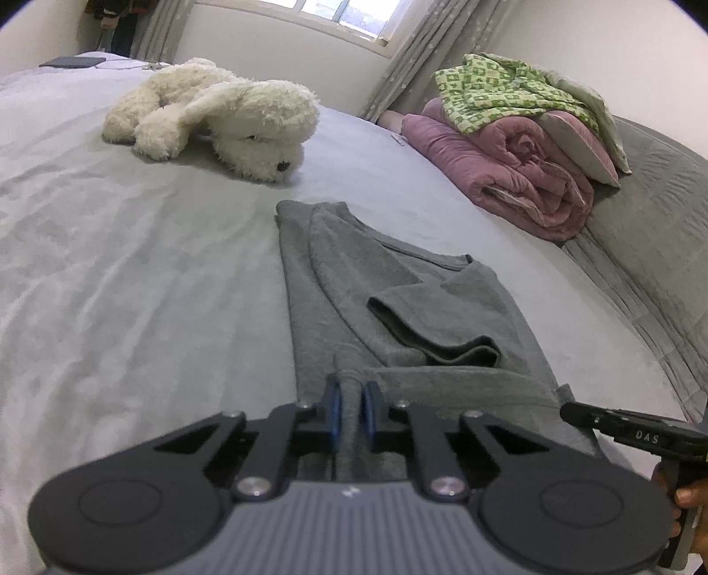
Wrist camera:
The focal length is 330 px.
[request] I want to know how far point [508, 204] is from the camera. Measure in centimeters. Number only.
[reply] 80.8
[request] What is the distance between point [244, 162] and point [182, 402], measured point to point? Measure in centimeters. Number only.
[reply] 28.0
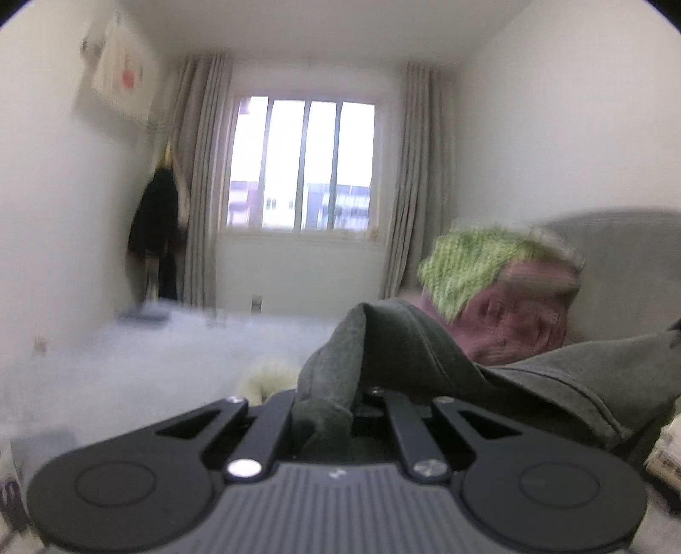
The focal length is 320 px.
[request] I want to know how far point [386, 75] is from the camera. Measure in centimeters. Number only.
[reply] 242.3
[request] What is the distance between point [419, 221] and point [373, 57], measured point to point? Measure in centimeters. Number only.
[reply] 161.5
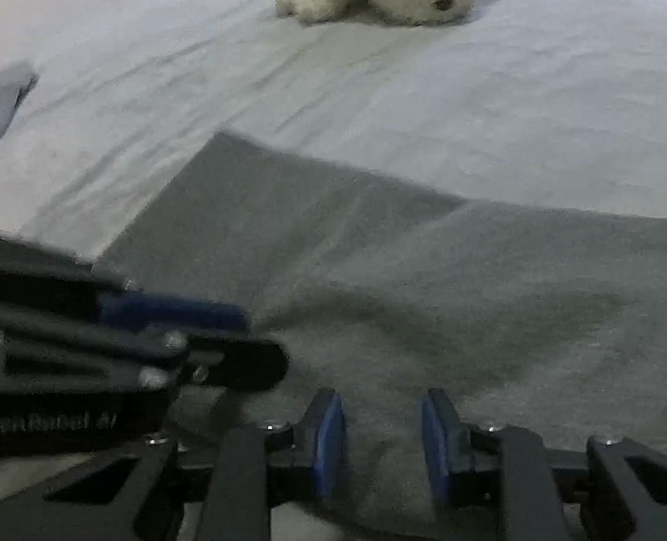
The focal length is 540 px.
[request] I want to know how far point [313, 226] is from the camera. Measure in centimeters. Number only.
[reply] 21.8
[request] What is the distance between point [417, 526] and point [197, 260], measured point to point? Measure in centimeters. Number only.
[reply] 14.0
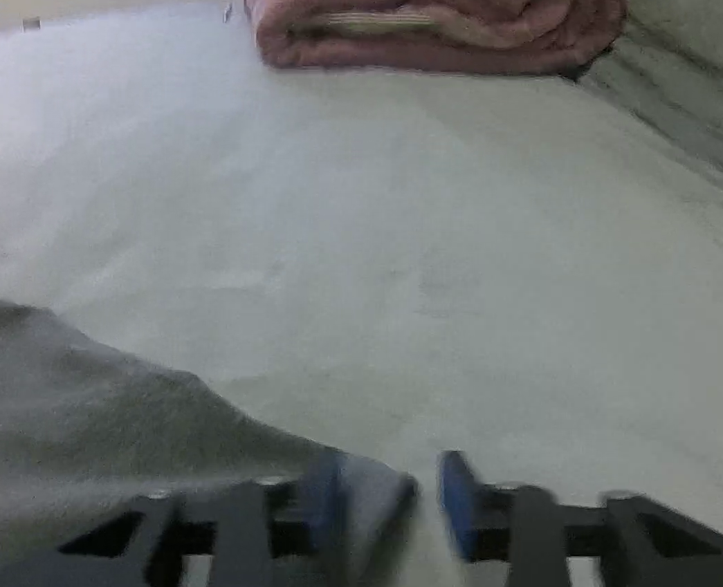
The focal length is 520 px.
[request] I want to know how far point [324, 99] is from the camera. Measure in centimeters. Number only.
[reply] 49.0
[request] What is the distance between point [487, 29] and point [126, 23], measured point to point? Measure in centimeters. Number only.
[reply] 70.3
